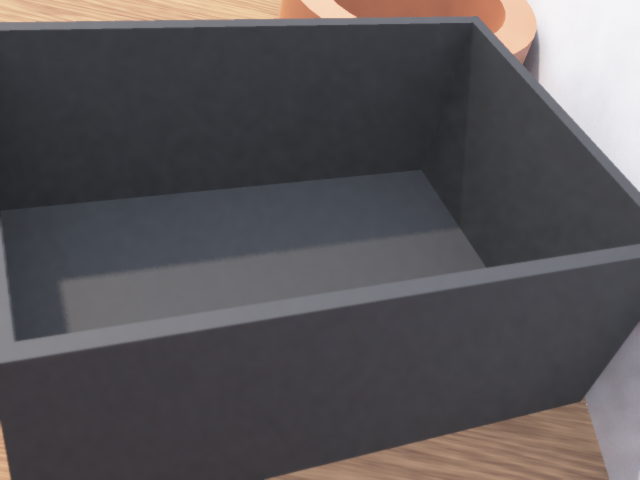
- The point at 392,301 is how far from the camera, in meters?
- 0.160 metres
- Can you tell how far the point at 35,56 is from the camera, in meters?
- 0.210 metres
- Please give distance of the point at 406,2 from the point at 392,301. Measure in meters.
- 0.226 metres
- How far does the camera sit from the point at 413,374, in meters?
- 0.185 metres
